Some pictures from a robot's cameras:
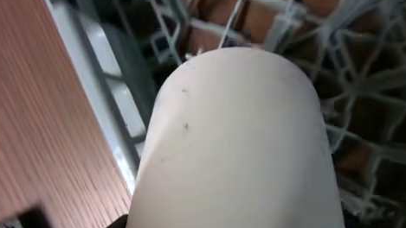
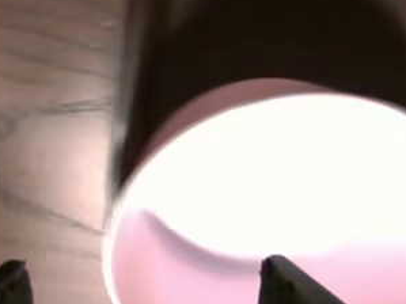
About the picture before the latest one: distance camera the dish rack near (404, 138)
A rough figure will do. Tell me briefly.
Roughly 21 centimetres from the viewpoint.
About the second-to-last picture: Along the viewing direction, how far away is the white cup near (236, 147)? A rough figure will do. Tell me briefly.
Around 7 centimetres.
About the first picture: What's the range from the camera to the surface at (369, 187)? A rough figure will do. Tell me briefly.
I'd estimate 21 centimetres.
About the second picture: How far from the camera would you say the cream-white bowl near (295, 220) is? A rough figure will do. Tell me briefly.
I'd say 20 centimetres.
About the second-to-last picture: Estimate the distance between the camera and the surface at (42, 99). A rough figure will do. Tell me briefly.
26 centimetres from the camera.
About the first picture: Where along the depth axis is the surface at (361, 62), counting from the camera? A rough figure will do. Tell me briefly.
It's roughly 21 centimetres from the lens.
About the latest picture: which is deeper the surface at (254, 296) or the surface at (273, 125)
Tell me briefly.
The more distant is the surface at (273, 125).
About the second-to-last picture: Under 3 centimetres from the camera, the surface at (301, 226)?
nope
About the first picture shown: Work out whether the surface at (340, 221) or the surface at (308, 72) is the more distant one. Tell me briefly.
That's the surface at (308, 72).
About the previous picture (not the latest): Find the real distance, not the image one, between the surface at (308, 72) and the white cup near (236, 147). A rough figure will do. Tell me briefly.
17 centimetres or so.
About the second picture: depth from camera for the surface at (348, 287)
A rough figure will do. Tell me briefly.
Roughly 19 centimetres from the viewpoint.
